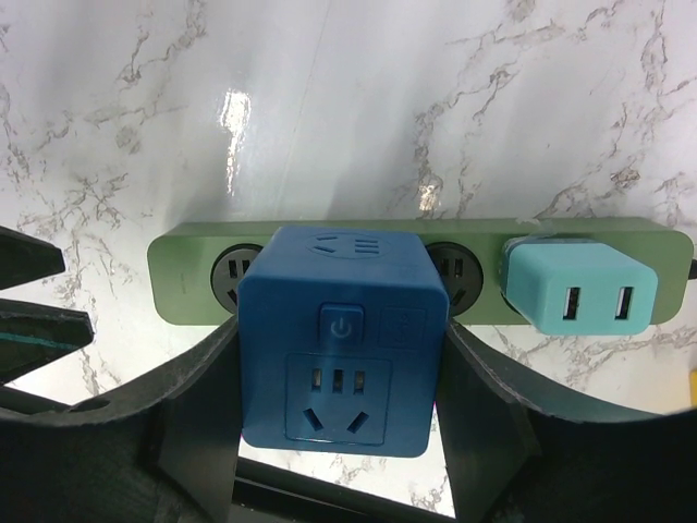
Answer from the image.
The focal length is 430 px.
Depth of the spot at pixel [15, 198] from the viewer?
a. 8.8 inches
b. 5.1 inches
=> a
How far into the scene is the spot at pixel [186, 260], counting from the camera?
a. 12.6 inches
b. 4.8 inches
c. 7.8 inches
=> c
Which is closer to the camera if you compare the spot at pixel [151, 416] and the spot at pixel [688, 157]?
a. the spot at pixel [151, 416]
b. the spot at pixel [688, 157]
=> a
At what distance from the camera does the spot at pixel [632, 77] appear?
a. 1.1 inches
b. 7.6 inches
c. 2.0 inches
d. 3.9 inches
=> b
Please give distance of the spot at pixel [15, 198] from the spot at pixel [46, 75].
a. 0.3 inches
b. 1.3 inches
c. 0.6 inches
d. 2.6 inches
=> d
Let me know the depth of the spot at pixel [46, 75].
a. 4.0 inches
b. 8.0 inches
=> b
